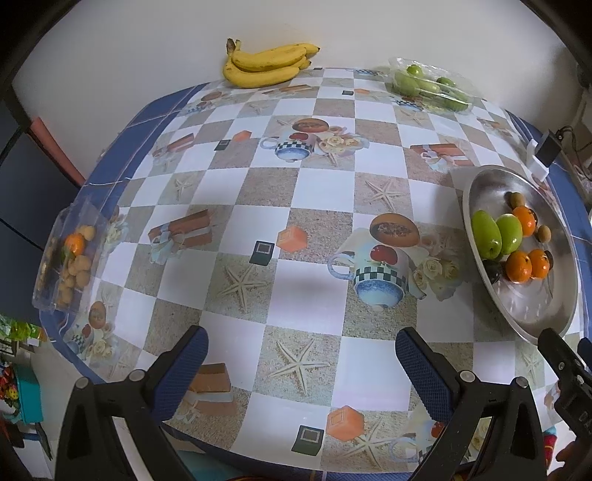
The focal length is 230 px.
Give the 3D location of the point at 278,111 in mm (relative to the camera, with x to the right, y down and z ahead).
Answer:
(-36, -249, 321)

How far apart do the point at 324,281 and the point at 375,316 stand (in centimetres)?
5.6

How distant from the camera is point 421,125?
28.1 cm

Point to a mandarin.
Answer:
[74,242]

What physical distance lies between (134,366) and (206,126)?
39.2 centimetres

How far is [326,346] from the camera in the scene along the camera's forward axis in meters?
0.18

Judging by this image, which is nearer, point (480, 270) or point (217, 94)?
point (480, 270)

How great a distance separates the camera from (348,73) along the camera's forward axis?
37.8 cm

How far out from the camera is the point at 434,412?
2.44 inches

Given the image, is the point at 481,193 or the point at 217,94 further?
the point at 217,94

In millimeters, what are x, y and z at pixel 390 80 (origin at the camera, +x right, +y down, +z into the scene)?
(201, -399, 356)

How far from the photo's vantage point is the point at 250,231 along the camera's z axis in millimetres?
235

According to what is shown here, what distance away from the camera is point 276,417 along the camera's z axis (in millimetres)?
158

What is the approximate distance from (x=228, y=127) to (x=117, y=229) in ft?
0.81

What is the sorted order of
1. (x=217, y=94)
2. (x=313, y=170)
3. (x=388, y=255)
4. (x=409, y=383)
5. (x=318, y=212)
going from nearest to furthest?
(x=409, y=383) → (x=388, y=255) → (x=318, y=212) → (x=313, y=170) → (x=217, y=94)

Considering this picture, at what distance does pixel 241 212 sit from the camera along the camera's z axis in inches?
9.70

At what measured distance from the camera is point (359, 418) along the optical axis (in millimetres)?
151

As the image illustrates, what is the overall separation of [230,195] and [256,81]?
1.038 ft
